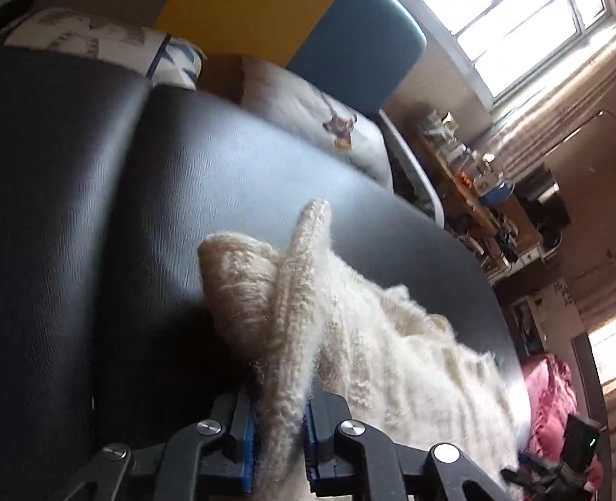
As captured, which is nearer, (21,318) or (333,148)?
(21,318)

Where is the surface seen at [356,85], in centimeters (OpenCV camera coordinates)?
(16.3, -52.8, 88.6)

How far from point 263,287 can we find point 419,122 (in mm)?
1460

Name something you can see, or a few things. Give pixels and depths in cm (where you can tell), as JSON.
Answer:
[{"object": "cluttered shelf", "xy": [477, 180], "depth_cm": 140.2}, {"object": "pink cloth", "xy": [548, 402]}, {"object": "black table", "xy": [34, 235], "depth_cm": 12.7}, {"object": "sweater", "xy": [301, 296], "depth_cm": 11.9}]

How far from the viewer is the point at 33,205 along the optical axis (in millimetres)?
133

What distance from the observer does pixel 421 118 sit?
4.446 ft

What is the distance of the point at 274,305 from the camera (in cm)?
11.9

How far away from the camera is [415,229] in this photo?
0.523 metres

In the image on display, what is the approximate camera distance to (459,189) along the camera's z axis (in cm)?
113.9

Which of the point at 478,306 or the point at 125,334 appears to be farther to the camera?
the point at 478,306

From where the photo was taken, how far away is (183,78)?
1.666 feet

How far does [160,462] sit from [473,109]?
1818 millimetres

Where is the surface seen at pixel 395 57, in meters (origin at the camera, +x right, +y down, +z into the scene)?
(0.300, -0.641, 0.859)

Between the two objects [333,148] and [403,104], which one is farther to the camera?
[403,104]

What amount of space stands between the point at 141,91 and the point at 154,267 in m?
0.209

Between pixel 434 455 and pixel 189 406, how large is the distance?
4.99 inches

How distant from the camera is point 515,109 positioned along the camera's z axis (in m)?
1.334

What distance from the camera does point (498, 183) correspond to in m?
1.442
